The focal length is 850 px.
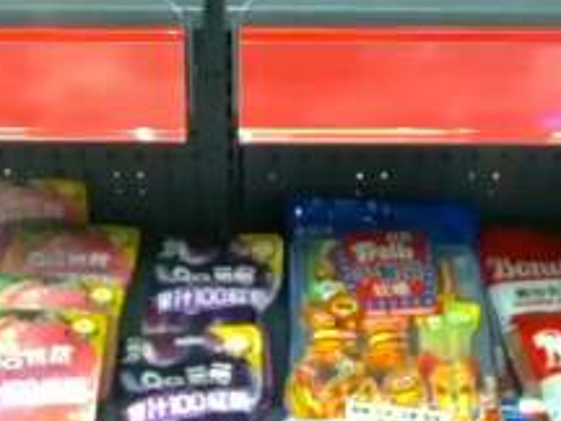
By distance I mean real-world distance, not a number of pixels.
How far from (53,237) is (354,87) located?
1.577 ft

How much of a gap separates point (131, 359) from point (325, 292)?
0.160 m

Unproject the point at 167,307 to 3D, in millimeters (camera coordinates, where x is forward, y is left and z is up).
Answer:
(687, 90, -79)

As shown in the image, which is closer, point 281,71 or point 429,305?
point 281,71

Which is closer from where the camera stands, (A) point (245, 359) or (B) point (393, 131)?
(B) point (393, 131)

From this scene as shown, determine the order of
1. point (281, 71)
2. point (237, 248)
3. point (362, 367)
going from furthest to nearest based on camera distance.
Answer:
point (237, 248) > point (362, 367) > point (281, 71)

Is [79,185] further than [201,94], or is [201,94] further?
[79,185]

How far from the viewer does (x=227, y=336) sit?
2.195 feet

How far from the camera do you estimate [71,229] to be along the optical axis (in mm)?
729

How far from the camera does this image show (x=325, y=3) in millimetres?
302

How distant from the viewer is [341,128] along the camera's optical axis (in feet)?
0.995

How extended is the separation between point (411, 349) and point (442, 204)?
156 mm

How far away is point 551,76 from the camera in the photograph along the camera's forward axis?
301 millimetres

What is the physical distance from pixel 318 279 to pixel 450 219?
137mm

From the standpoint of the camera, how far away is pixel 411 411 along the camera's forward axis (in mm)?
619

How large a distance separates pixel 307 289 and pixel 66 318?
18.9 centimetres

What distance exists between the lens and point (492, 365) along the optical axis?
0.653 meters

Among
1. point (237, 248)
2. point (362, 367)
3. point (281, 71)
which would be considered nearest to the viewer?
point (281, 71)

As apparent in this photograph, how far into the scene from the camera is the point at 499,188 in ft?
2.497

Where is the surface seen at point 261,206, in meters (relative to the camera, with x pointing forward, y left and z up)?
(0.763, 0.017, 0.003)

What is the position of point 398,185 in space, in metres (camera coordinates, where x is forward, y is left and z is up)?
(0.757, -0.105, 0.022)

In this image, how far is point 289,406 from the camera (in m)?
0.618

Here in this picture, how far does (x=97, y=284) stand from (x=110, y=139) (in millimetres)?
406
